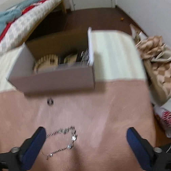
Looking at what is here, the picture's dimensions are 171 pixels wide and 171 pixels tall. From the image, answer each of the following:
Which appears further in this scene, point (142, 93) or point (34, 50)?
point (34, 50)

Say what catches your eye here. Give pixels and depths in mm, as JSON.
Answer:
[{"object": "pink blanket", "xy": [103, 106], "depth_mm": 190}]

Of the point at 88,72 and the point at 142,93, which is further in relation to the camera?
the point at 142,93

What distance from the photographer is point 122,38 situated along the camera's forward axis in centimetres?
28.5

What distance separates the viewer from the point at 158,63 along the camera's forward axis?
0.53m

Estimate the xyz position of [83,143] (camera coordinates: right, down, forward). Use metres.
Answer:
(-0.004, 0.097, 0.158)

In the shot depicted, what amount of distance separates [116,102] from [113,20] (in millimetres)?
1579

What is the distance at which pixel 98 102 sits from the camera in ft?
0.64

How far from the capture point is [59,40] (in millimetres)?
240

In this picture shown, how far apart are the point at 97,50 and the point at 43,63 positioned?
0.15m

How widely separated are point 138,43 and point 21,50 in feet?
2.29

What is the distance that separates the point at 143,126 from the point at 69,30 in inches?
55.66

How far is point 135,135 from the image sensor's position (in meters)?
0.08

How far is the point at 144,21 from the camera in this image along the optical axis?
0.90 metres

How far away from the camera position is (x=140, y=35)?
0.67 m

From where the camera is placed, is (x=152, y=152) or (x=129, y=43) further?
(x=129, y=43)

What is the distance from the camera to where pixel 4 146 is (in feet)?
0.53

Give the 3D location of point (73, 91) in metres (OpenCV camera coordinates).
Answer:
(-0.026, 0.013, 0.215)
